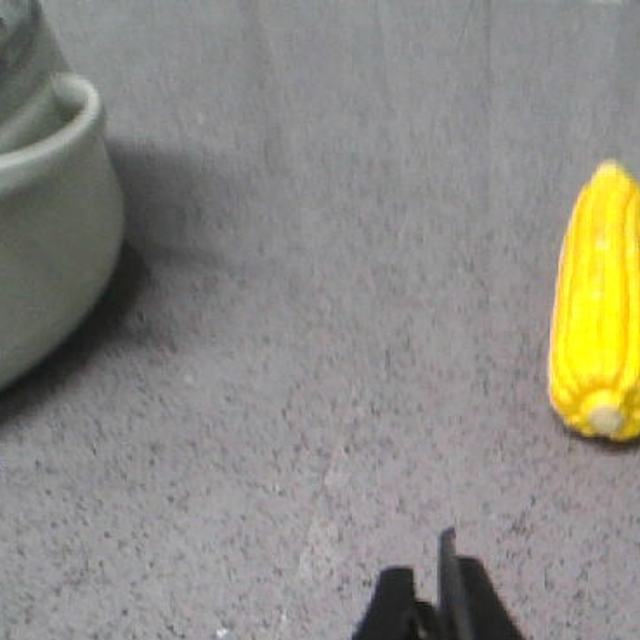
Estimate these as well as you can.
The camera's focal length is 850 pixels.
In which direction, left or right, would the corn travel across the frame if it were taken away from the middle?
right
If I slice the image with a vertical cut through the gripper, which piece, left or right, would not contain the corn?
left
